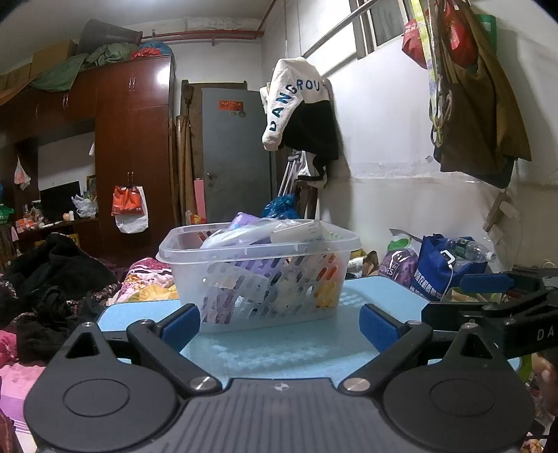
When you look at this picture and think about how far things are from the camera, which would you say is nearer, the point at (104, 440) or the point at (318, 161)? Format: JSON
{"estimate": "point at (104, 440)"}

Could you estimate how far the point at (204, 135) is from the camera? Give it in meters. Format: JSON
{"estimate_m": 2.46}

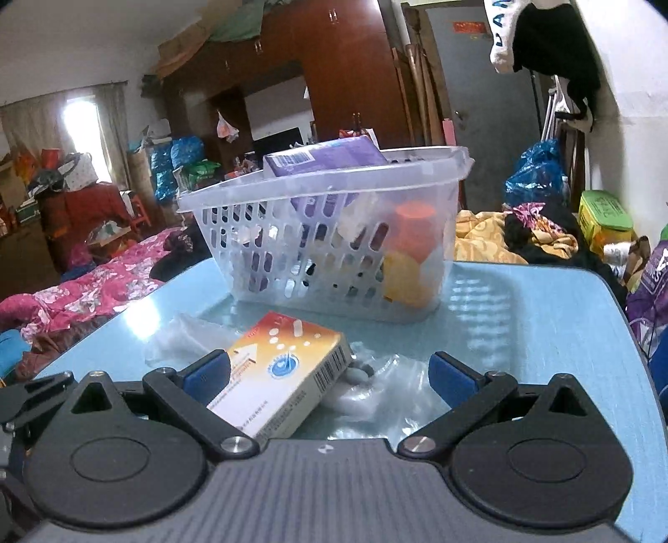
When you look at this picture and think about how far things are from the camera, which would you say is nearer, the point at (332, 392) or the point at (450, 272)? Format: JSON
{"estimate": "point at (332, 392)"}

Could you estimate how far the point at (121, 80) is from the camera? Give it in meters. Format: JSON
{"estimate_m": 2.54}

